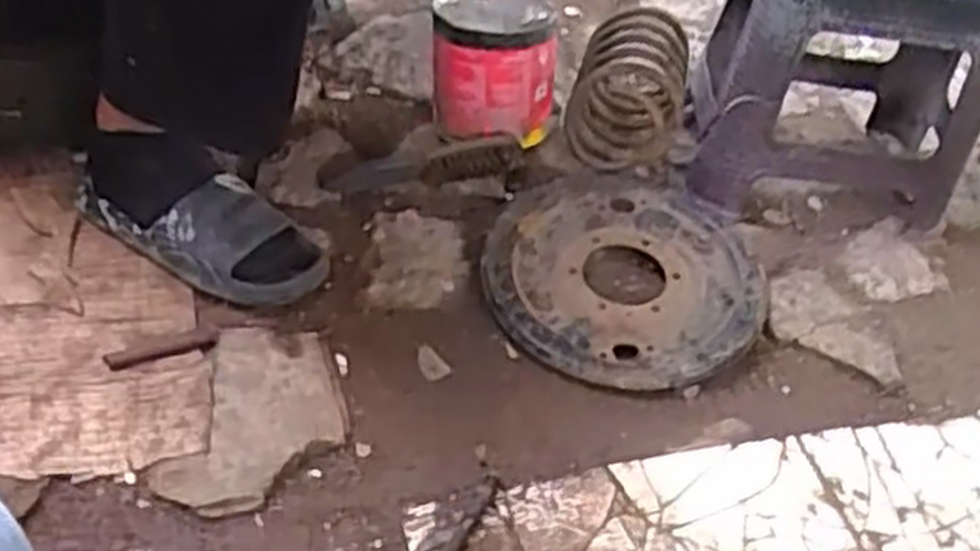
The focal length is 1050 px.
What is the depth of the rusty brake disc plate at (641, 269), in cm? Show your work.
Opposite edges: (481, 281), (768, 281)
Real size: about 31.8 cm
Size in pixels = 768 - 481 = 287 px
Distance = focal length * real size / size in pixels = 1050 * 31.8 / 287 = 116.3 cm
